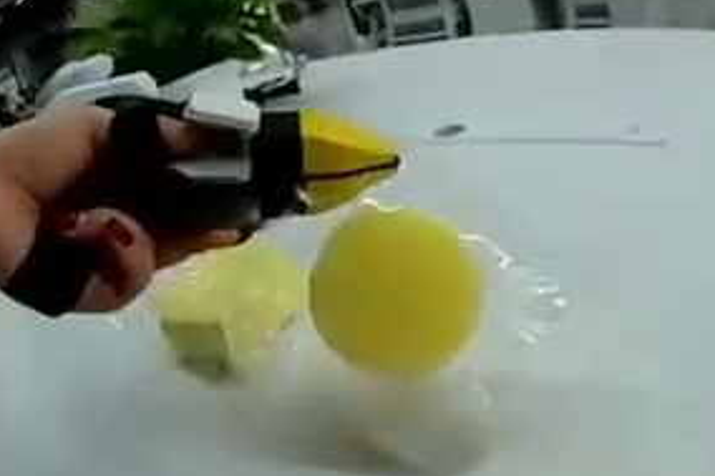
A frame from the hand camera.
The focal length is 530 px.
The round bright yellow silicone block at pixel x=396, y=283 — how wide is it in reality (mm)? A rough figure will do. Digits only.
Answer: 75
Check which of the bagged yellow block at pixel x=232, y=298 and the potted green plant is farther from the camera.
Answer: potted green plant
